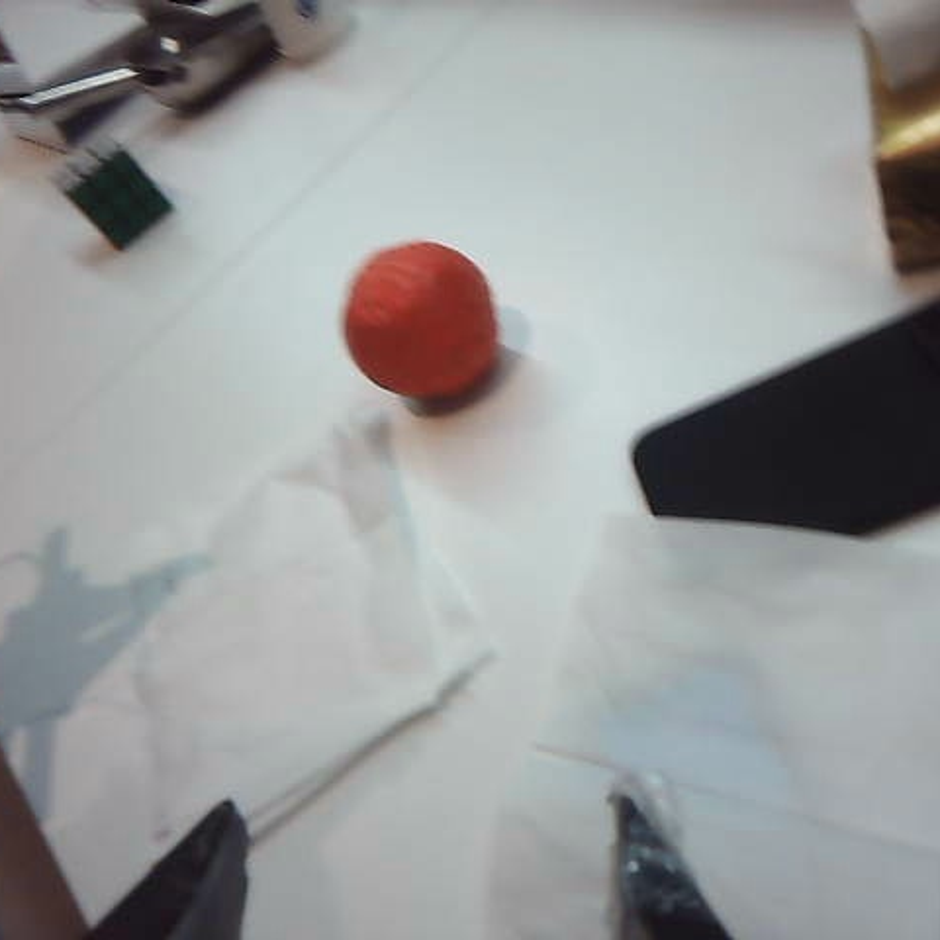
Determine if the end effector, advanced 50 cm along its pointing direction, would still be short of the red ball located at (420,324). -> nope
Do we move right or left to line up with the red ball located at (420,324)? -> To line up with the red ball located at (420,324), the gripper must shift left.
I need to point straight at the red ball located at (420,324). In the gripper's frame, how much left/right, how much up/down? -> The sideways and vertical offset from the gripper's axis to the red ball located at (420,324) is 4.1 cm to the left and 7.2 cm down.
